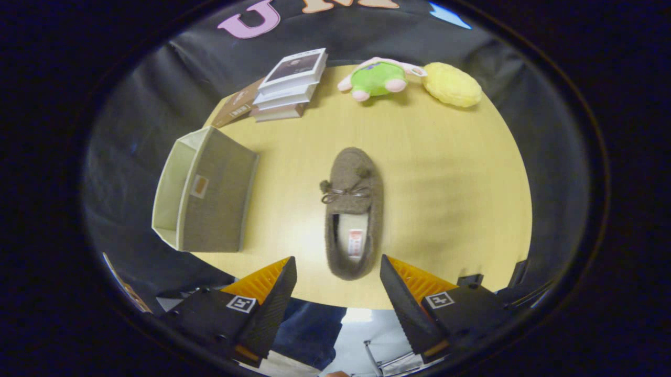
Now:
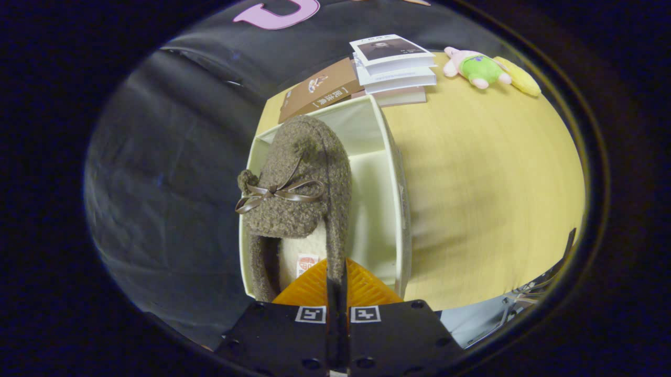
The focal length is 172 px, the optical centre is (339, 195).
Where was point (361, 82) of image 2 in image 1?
[255, 102]
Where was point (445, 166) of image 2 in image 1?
[280, 171]
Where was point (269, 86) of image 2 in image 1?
[227, 86]
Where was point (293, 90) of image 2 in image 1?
[231, 97]
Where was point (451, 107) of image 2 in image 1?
[318, 121]
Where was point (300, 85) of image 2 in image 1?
[235, 95]
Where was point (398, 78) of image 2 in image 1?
[276, 98]
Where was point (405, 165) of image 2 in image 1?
[257, 167]
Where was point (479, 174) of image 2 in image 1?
[303, 180]
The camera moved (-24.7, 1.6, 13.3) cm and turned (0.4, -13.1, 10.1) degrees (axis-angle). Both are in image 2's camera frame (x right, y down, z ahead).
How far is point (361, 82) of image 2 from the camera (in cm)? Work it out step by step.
In image 1: (255, 102)
Lens distortion: too large to triangulate
Depth ~ 29.5 cm
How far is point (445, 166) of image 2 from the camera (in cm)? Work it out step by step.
In image 1: (280, 171)
Lens distortion: too large to triangulate
Depth ~ 26.4 cm
